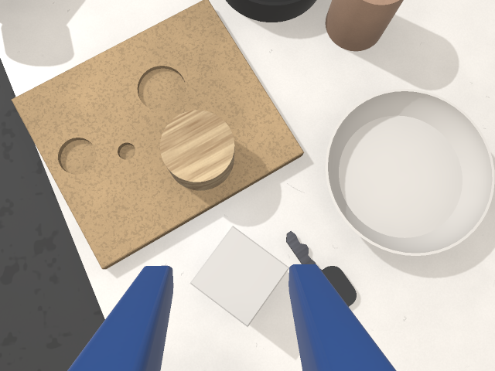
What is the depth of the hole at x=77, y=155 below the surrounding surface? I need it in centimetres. 0.4
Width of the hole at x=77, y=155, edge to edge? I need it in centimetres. 1.9
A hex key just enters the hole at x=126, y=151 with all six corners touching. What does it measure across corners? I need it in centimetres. 0.9
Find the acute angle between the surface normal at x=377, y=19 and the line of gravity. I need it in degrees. 90
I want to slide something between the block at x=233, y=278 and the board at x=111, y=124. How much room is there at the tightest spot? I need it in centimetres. 1.5
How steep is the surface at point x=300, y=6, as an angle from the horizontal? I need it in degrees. 87
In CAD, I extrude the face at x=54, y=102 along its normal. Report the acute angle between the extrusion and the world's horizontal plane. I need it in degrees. 90
